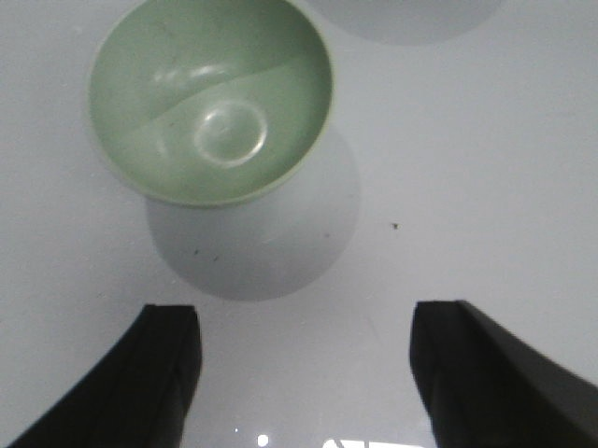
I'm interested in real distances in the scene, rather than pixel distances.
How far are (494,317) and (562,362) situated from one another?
0.05 metres

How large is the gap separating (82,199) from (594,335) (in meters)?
0.33

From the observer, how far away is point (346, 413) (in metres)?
0.27

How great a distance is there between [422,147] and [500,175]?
5.4 cm

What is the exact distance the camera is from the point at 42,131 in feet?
1.01

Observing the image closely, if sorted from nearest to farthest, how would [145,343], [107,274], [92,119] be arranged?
[145,343], [92,119], [107,274]

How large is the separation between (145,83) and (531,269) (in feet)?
0.91

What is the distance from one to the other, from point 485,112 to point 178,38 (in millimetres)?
214

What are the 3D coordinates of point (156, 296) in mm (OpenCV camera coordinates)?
(-85, 51, 282)

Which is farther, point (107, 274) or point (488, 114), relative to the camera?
point (488, 114)

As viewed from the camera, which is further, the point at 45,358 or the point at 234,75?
the point at 234,75

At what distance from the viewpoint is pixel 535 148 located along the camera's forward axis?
1.034ft

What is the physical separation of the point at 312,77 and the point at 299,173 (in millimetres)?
63

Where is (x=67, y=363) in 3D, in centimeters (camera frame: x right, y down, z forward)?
(-13.3, 8.8, 27.1)

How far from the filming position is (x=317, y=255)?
0.959 feet

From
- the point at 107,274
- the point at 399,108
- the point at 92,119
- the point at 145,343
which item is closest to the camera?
the point at 145,343

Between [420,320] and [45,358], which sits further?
[45,358]

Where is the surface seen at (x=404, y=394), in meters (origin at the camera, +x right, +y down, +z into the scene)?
(0.063, 0.106, 0.271)

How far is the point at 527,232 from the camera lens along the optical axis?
0.30 meters

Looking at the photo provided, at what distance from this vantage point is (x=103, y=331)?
276 mm

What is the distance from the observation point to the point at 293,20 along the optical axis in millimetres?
272

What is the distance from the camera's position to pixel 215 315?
0.28m

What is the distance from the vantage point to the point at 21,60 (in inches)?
12.73
